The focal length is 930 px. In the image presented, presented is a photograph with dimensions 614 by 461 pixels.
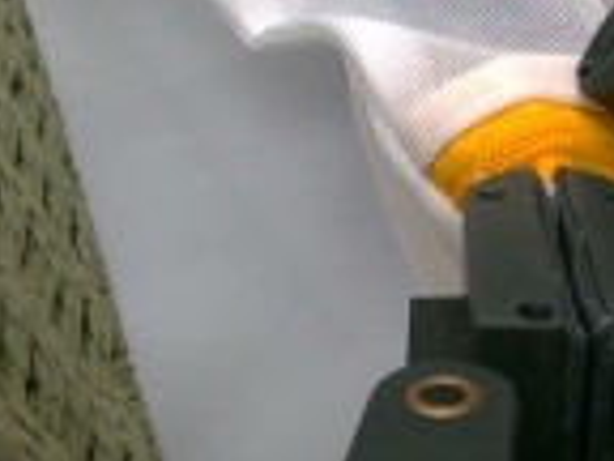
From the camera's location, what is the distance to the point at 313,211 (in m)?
0.196

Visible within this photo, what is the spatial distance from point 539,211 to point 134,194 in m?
0.134

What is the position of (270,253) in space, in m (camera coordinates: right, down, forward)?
(-0.006, 0.005, 0.191)

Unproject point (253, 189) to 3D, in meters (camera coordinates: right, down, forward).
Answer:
(-0.010, -0.009, 0.202)

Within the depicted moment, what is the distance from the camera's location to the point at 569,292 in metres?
0.074

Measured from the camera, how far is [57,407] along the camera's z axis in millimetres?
125

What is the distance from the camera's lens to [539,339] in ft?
0.219

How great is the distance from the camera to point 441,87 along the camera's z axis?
0.108 meters

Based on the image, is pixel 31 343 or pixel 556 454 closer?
pixel 556 454

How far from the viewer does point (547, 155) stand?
0.340 ft

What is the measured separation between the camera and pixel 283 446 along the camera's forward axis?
16.3cm

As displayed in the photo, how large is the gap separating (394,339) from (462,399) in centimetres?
11.1

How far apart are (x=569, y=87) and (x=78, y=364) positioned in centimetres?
8.3

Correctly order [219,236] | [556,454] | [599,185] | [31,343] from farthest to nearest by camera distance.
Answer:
[219,236] → [31,343] → [599,185] → [556,454]

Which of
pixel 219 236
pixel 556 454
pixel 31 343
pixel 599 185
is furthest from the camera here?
pixel 219 236

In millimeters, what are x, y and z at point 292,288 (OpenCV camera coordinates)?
(-2, 11, 184)

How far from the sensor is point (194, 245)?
0.640 ft

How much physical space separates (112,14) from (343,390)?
130 millimetres

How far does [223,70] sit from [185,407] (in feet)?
0.296

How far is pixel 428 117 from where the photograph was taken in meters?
0.106

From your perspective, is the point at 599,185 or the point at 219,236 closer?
the point at 599,185

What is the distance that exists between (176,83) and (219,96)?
1.2 cm

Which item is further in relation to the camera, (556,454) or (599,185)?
(599,185)
